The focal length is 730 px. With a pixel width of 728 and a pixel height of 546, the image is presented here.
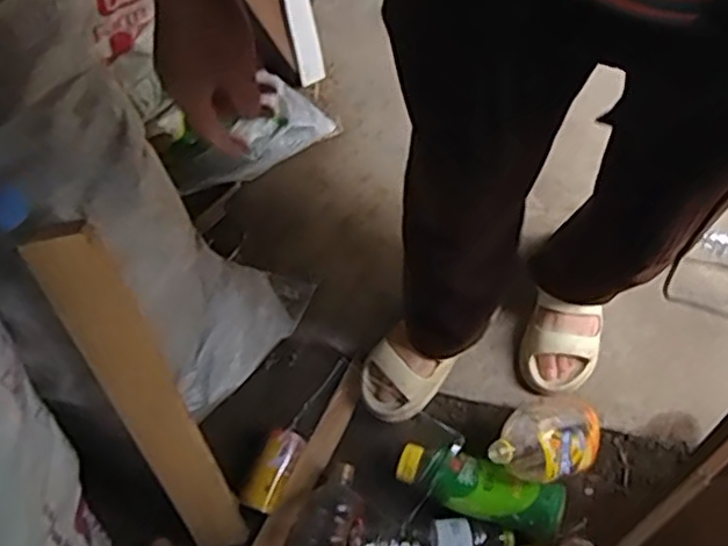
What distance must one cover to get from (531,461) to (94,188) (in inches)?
26.11

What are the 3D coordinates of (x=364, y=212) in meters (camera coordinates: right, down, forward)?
(0.004, -0.102, 1.228)

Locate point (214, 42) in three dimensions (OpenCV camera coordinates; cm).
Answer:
(-9.9, -15.6, 50.7)

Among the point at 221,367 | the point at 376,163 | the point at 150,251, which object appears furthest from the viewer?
the point at 376,163

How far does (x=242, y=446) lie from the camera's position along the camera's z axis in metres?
1.094

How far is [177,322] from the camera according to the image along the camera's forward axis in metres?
0.901

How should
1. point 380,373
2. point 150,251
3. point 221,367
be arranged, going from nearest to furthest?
point 150,251, point 221,367, point 380,373

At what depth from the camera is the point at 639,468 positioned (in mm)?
1038

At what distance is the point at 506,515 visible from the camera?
972 millimetres

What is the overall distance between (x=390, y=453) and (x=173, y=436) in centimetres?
32.8

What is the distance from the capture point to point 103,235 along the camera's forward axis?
2.509 ft

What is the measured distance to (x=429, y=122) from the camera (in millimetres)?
732

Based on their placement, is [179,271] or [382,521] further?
[382,521]

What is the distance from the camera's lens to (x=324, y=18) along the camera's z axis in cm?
129.0

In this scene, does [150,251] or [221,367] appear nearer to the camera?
[150,251]

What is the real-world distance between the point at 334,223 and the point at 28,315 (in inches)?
21.20

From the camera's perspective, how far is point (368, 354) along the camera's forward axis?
1132 millimetres

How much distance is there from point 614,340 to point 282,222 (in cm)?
57.7

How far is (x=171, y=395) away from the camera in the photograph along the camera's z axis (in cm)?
88.3

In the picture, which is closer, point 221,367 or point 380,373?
point 221,367

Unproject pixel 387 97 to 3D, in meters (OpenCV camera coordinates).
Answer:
(0.045, -0.308, 1.279)

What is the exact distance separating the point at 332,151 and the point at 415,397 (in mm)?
464

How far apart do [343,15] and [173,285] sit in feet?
2.136
